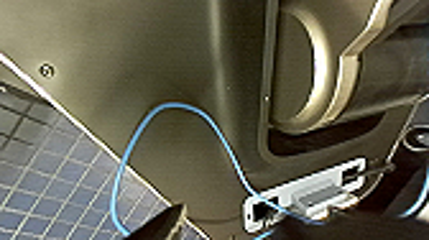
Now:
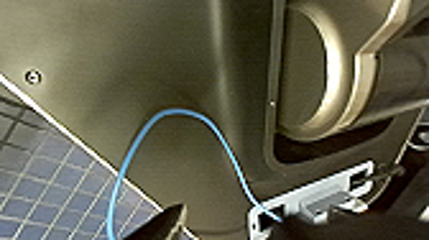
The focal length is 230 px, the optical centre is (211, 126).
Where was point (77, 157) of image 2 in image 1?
[81, 151]
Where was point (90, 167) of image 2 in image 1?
[93, 161]
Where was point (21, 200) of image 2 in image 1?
[26, 193]
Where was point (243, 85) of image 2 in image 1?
[239, 82]
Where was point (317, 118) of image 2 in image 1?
[306, 112]
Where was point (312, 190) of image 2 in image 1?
[307, 182]
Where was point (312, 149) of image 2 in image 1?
[305, 143]
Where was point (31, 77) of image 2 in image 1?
[45, 71]
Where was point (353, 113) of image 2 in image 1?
[338, 108]
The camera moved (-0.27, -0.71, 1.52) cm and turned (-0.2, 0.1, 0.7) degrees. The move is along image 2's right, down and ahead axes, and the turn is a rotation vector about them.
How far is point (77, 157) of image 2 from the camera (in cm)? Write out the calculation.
Match in image 1: (81, 151)
Lens distortion: small
Corrected for the turn = (81, 151) rotated by (0.2, -0.1, -0.7) degrees = (81, 152)
Parallax in y = 152 - 157 = -5 px, too small to triangulate
Estimated depth: about 49.2 cm
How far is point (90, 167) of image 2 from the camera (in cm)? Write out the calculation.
Match in image 1: (93, 161)
Lens distortion: small
Corrected for the turn = (93, 161) rotated by (0.2, -0.1, -0.7) degrees = (93, 162)
Parallax in y = 162 - 167 = -5 px, too small to triangulate
Estimated depth: about 51.1 cm
